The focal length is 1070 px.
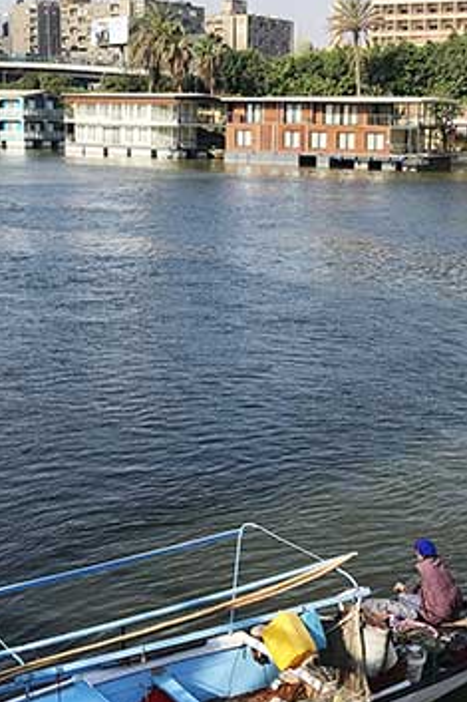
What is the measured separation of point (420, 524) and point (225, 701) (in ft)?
28.7

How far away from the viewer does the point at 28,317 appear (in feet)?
135

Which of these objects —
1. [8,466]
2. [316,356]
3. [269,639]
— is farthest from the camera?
[316,356]

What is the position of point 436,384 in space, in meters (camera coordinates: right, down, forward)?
(6.26, 1.04, 32.98)

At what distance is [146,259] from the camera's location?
56.9 metres

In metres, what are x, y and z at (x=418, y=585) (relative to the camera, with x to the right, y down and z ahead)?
(2.98, 3.77, 17.31)

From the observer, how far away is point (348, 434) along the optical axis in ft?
91.1

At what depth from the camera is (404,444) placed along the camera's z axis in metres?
27.1

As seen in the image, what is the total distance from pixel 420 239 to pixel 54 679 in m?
55.0

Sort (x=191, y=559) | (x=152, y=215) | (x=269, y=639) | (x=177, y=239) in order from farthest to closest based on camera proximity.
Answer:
(x=152, y=215) > (x=177, y=239) > (x=191, y=559) > (x=269, y=639)

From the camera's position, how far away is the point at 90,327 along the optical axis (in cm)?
3978

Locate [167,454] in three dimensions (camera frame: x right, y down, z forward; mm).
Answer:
(-1573, 2473, 25676)

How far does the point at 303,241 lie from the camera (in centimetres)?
6481

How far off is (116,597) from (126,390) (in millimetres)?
12846

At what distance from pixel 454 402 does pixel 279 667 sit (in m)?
17.5

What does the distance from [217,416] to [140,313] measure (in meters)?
14.6

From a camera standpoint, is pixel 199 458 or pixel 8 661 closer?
pixel 8 661

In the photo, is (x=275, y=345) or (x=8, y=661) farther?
(x=275, y=345)

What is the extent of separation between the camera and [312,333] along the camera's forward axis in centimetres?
3993

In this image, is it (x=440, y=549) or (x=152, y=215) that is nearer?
(x=440, y=549)

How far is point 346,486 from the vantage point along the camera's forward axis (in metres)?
23.9

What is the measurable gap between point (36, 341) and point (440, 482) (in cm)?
1757

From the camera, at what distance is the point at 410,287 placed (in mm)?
50039
